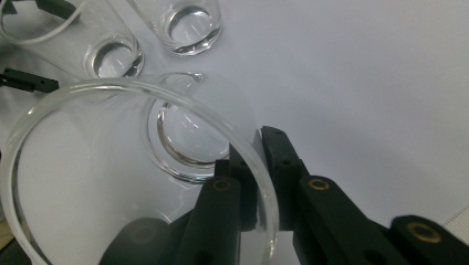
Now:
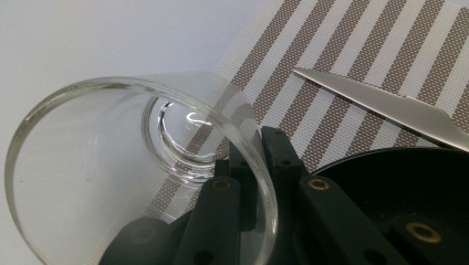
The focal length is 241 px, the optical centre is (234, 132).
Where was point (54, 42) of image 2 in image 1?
[313, 73]
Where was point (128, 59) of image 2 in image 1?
[395, 120]
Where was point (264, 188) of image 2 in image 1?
moved
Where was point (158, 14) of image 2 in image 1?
[439, 83]
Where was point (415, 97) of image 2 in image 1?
out of view
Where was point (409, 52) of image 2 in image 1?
out of view
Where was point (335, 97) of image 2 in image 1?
out of view
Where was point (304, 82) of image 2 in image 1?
out of view
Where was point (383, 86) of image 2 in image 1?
out of view
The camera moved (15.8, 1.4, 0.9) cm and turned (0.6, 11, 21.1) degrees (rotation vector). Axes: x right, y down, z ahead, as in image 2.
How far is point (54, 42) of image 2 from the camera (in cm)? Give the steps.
Same point in image 1: (313, 73)
Lens distortion: small
Without the rotation = (313, 73) rotated by (-0.6, -11, -21.1) degrees = (240, 62)
Disparity in x = 240 - 54 = 186 px
Pixels from centre = 240 - 234 = 6 px
Depth = (focal length × move right - pixels from centre × move ahead) / disparity = (241 × 15.8 - 6 × 0.9) / 186 = (3807.8 - 5.4) / 186 = 3802.4 / 186 = 20.4 cm
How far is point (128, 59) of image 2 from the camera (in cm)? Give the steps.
Same point in image 1: (395, 120)
Lens distortion: small
Without the rotation = (395, 120) rotated by (-0.6, -11, -21.1) degrees = (323, 80)
Disparity in x = 323 - 128 = 195 px
Pixels from centre = 323 - 234 = 89 px
Depth = (focal length × move right - pixels from centre × move ahead) / disparity = (241 × 15.8 - 89 × 0.9) / 195 = (3807.8 - 80.1) / 195 = 3727.7 / 195 = 19.1 cm
